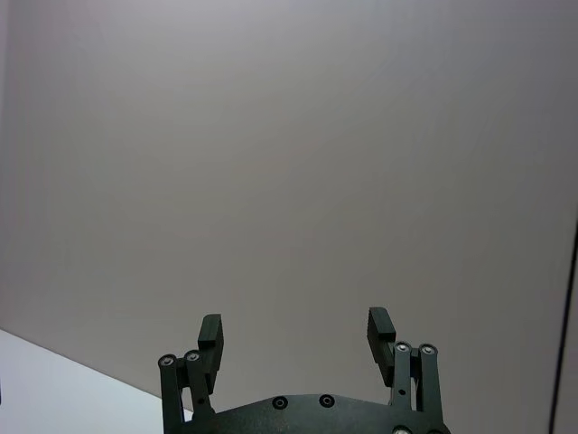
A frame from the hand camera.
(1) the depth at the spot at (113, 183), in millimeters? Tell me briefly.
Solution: The spot at (113, 183) sits 588 mm from the camera.
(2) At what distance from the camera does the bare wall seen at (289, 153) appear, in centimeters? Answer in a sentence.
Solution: The depth of the bare wall seen at (289, 153) is 45.3 cm.
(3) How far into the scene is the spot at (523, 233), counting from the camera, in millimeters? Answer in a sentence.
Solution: Seen from the camera, the spot at (523, 233) lies at a depth of 345 mm.
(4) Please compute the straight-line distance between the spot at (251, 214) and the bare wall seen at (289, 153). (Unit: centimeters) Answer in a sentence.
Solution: The actual distance between the spot at (251, 214) and the bare wall seen at (289, 153) is close to 9.7 cm.
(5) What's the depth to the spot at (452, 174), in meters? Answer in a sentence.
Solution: In camera coordinates, the spot at (452, 174) has a depth of 0.371 m.
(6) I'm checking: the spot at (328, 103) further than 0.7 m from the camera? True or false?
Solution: false
